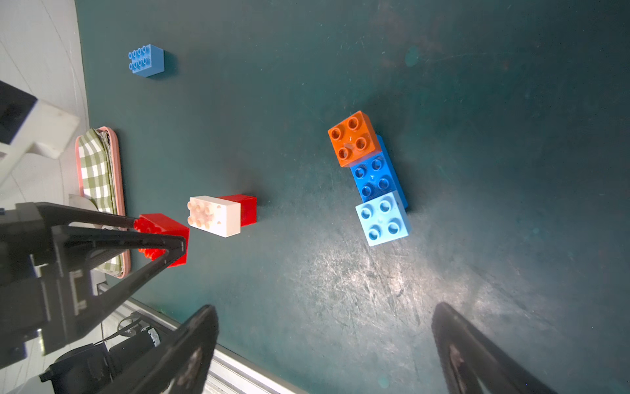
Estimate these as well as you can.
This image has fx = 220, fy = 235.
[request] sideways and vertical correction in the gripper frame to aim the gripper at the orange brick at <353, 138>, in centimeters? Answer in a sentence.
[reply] The sideways and vertical offset from the gripper's axis to the orange brick at <353, 138> is 2.8 cm to the right and 4.6 cm up.
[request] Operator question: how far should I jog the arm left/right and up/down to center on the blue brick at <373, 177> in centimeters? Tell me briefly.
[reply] Just 4.8 cm to the right and 1.5 cm up.
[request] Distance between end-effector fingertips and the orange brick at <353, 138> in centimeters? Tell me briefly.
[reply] Estimated at 12.7 cm.
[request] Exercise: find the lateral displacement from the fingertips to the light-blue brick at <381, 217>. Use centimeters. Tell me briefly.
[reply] 4.9 cm to the right, approximately.
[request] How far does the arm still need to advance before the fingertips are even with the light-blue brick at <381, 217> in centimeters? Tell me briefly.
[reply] 8.2 cm in the pointing direction.
